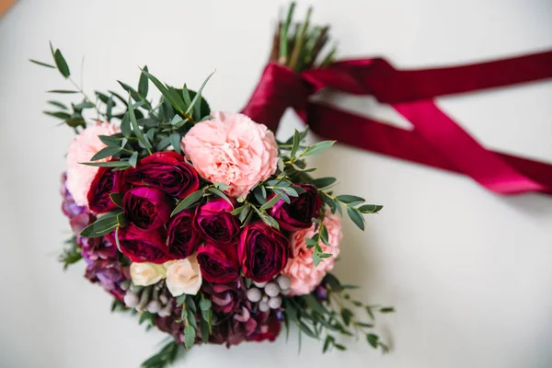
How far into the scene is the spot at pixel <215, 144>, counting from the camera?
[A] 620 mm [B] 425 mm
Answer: B
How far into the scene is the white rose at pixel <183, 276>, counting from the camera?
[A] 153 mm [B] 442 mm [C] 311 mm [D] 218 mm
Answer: B
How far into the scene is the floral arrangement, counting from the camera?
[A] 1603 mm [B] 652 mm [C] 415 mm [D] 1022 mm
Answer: C
